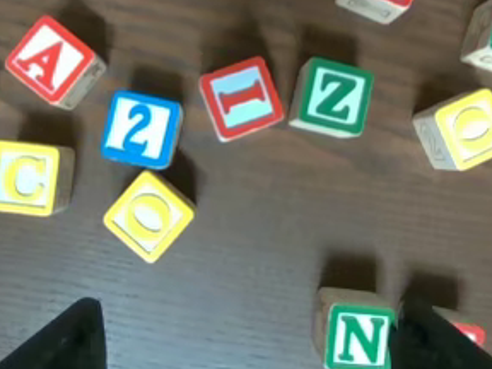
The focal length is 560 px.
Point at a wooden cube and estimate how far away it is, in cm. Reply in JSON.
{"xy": [463, 132], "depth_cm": 25.1}
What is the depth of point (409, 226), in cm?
27.9
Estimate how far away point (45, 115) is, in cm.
26.9
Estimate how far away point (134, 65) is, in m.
0.273
